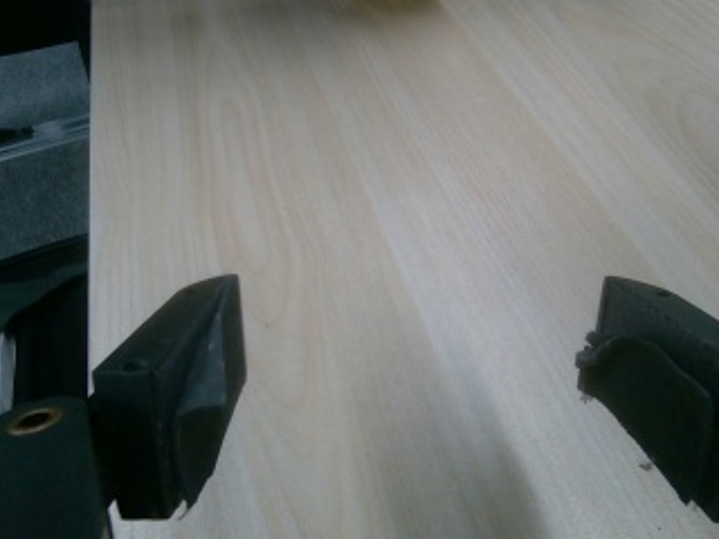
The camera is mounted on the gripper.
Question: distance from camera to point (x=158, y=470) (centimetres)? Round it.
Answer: approx. 7 cm

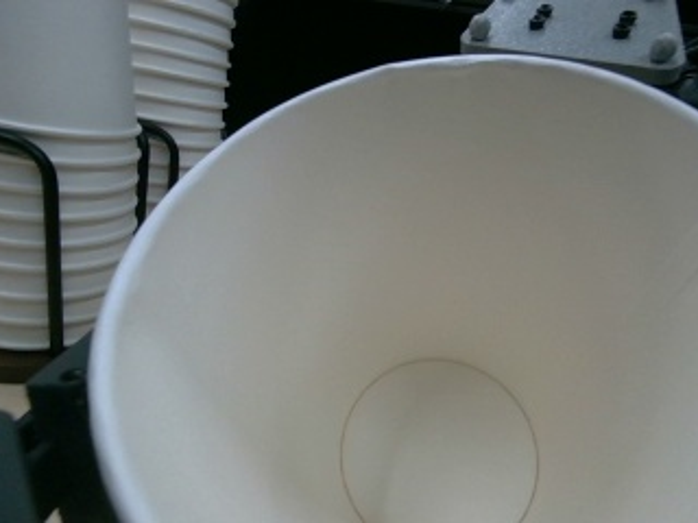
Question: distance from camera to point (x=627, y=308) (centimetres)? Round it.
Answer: approx. 9 cm

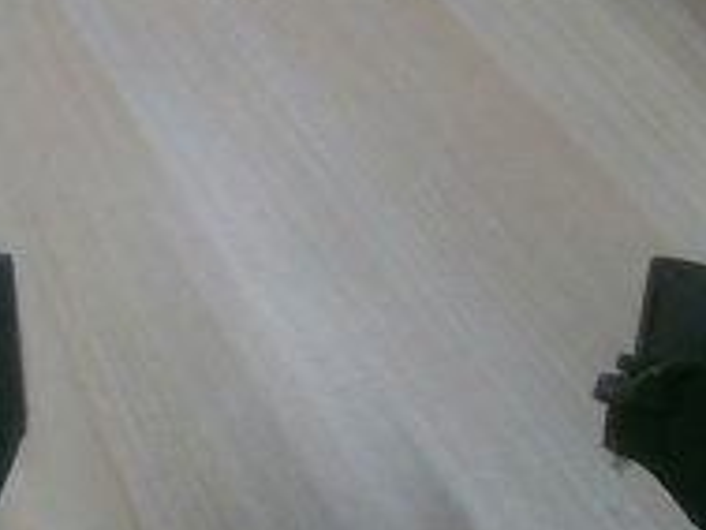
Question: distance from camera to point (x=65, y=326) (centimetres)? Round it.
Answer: approx. 15 cm

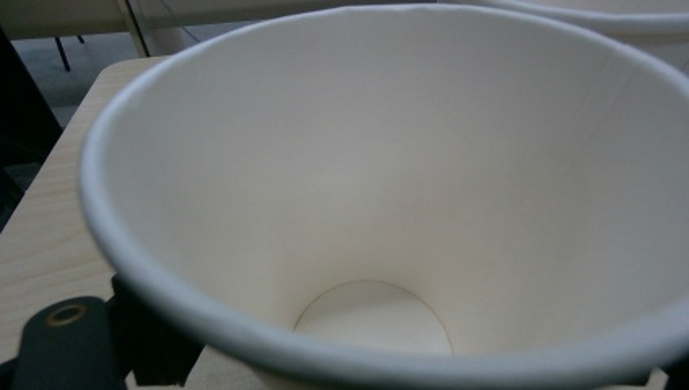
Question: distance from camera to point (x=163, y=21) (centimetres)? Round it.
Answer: approx. 129 cm

